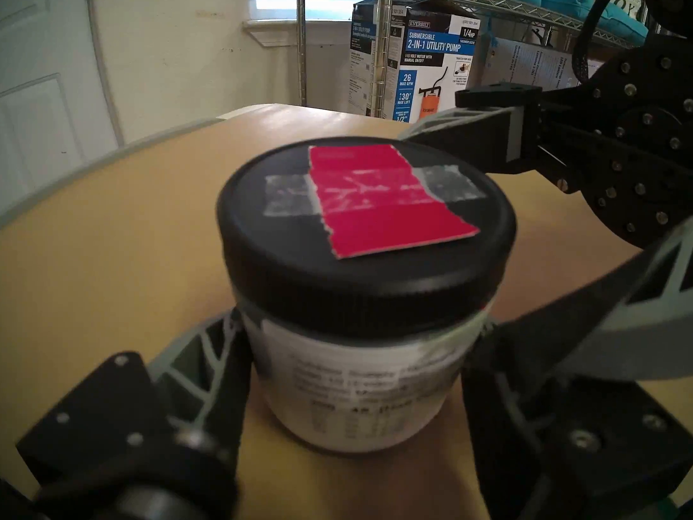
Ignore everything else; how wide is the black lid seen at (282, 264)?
6 centimeters
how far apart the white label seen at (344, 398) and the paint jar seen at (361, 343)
2 centimeters
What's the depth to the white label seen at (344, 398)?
7 centimeters
